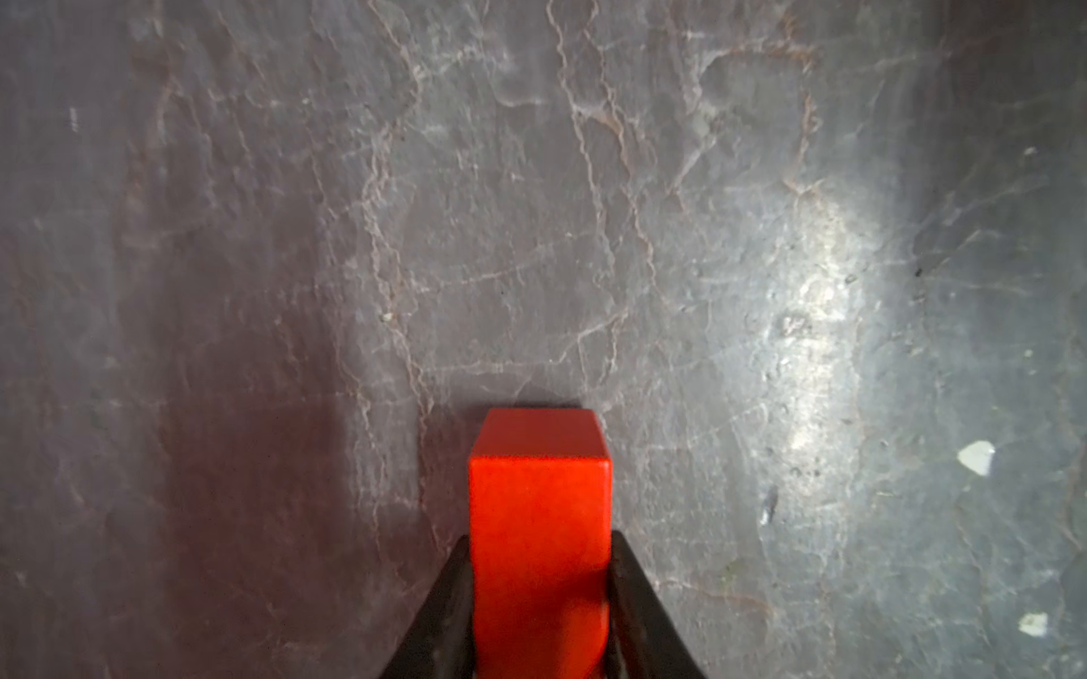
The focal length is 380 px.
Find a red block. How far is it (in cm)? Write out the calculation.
Position in the image: (541, 463)
Opposite edges: (470, 543), (610, 543)
Apparent size = 610 - 470 = 140 px
Actual size ≈ 2.9 cm
Depth = focal length × actual size / apparent size = 380 × 2.9 / 140 = 7.9 cm
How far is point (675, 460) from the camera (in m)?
0.108
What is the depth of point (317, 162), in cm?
10.7
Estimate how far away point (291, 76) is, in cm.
10.5
